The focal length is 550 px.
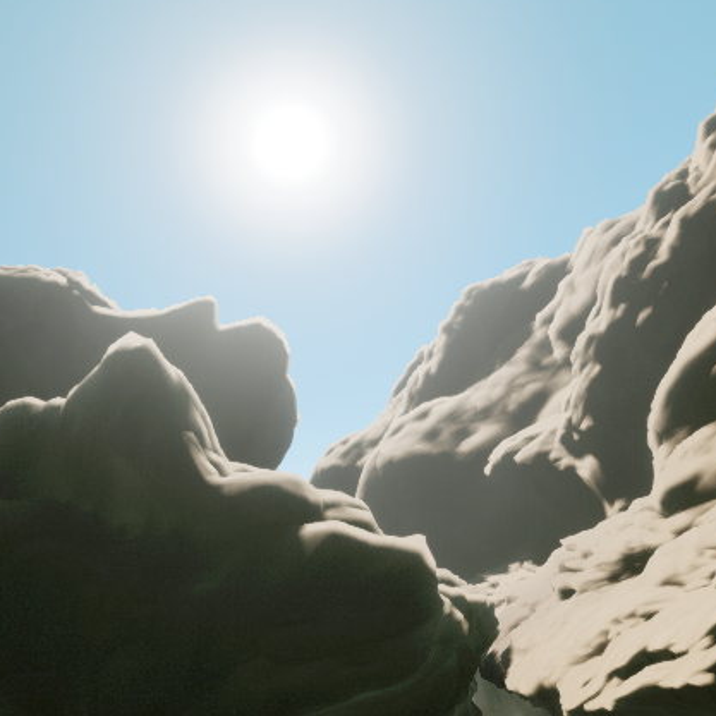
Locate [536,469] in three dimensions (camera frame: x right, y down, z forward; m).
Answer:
(17.84, 11.21, 52.63)

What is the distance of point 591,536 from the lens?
30.7m

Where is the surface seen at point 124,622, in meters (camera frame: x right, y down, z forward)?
(-3.10, 3.57, 7.52)

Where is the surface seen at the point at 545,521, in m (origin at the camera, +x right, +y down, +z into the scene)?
(18.86, 16.49, 52.76)

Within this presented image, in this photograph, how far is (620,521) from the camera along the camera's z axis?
29523 millimetres

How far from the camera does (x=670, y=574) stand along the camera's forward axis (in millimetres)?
20899

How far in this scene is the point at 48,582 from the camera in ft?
24.9

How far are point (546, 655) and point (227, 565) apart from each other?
19.0m

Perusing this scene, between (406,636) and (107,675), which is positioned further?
(406,636)

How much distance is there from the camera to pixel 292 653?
289 inches

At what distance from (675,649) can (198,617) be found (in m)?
12.2

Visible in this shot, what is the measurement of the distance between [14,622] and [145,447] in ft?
8.71

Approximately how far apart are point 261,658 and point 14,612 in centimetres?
325

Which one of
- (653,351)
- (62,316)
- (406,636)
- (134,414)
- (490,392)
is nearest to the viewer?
(406,636)

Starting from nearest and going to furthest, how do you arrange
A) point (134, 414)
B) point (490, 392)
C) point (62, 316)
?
point (134, 414), point (62, 316), point (490, 392)

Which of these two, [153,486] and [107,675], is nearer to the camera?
[107,675]

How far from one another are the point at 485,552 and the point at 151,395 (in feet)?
199

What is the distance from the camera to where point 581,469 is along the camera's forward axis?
4711 cm

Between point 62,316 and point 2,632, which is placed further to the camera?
point 62,316

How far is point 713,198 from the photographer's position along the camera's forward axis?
4190cm

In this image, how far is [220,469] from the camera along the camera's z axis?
30.7 ft

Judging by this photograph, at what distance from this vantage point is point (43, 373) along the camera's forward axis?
132ft

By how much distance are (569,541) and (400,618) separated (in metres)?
28.1
